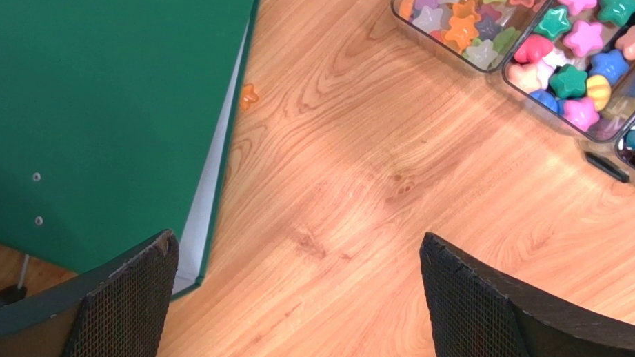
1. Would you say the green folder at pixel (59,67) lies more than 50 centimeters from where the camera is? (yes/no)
no
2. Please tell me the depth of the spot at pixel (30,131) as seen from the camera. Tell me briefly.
The estimated depth of the spot at pixel (30,131) from the camera is 34.6 centimeters.
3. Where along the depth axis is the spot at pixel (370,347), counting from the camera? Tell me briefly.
Relative to the camera, the spot at pixel (370,347) sits at a depth of 38.3 centimeters.
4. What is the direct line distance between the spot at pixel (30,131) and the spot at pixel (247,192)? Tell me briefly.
The distance from the spot at pixel (30,131) to the spot at pixel (247,192) is 17.9 centimeters.
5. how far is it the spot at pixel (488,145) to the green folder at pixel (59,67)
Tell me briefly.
Straight-line distance, the spot at pixel (488,145) to the green folder at pixel (59,67): 34.0 centimeters.
